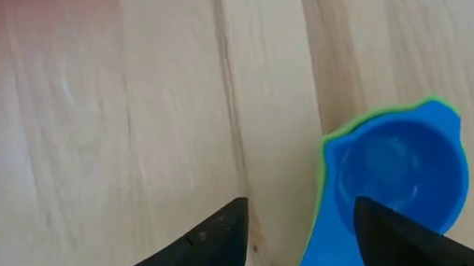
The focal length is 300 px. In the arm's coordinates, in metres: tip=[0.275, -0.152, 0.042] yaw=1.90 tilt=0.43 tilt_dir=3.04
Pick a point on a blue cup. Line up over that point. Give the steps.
Blue cup: at (399, 174)
Spot straight below the gripper: (277, 202)
Gap right in the picture ~ 0.054 m
Gap up in the picture ~ 0.014 m
Picture right, in the arm's axes = (cos(yaw), sin(yaw)) = (cos(1.90), sin(1.90)) = (-0.323, 0.946)
Picture up, in the arm's axes = (-sin(yaw), cos(yaw)) = (-0.946, -0.323)
Move = gap right * picture right + gap up * picture up = 0.054 * (-0.323, 0.946) + 0.014 * (-0.946, -0.323) = (-0.031, 0.047) m
Target = tip + move = (0.275, -0.152) + (-0.031, 0.047) = (0.244, -0.105) m
Length of the move = sqrt((-0.031)**2 + 0.047**2) = 0.056 m
Lined up to begin with (within 0.02 m)? 0.056 >= 0.02, so no
